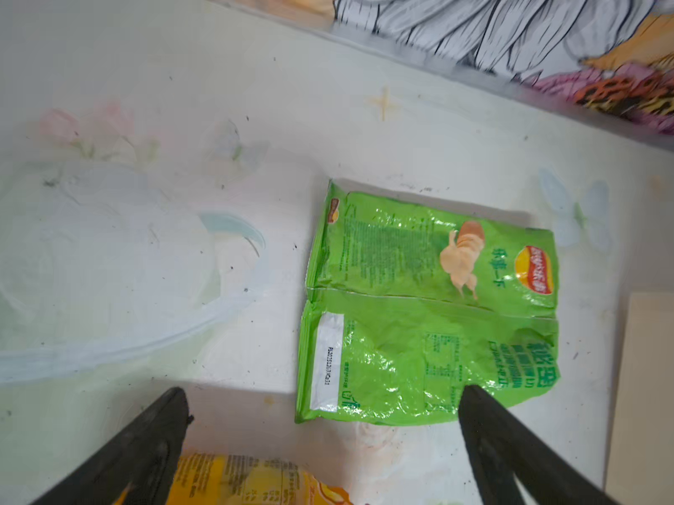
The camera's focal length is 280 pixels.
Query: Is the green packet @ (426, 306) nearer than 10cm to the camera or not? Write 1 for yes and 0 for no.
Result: 0
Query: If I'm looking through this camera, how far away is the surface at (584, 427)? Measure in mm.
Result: 290
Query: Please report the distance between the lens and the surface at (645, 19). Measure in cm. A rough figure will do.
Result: 28
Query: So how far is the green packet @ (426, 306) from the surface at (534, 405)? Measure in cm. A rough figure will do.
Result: 16
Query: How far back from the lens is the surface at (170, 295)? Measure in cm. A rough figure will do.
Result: 20
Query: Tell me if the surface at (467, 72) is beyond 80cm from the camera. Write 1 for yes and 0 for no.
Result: 0
